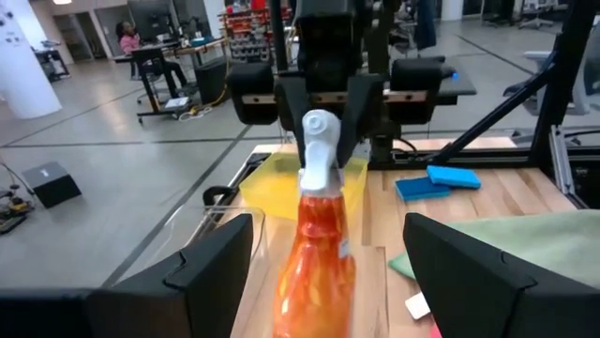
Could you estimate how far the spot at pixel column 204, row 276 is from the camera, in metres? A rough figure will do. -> Approximately 0.07 m
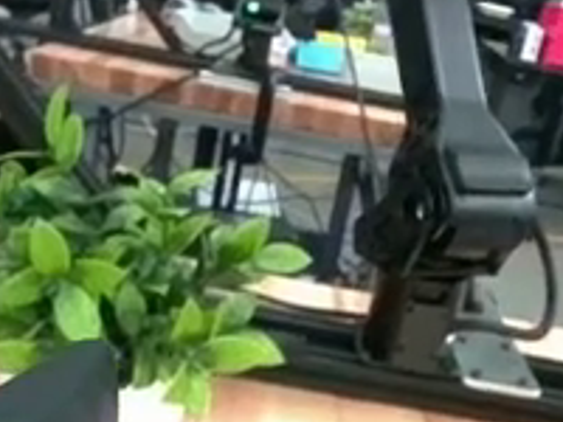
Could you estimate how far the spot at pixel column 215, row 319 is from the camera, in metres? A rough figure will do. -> Approximately 0.37 m
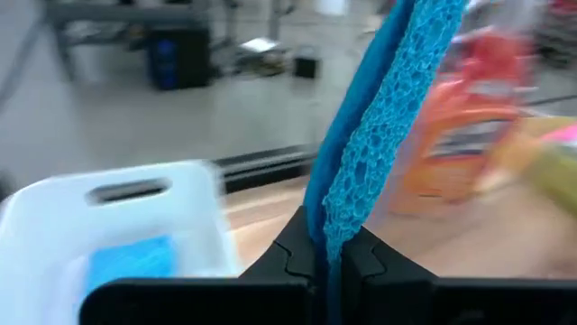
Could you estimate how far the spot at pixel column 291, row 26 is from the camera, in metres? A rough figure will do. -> Approximately 3.83 m
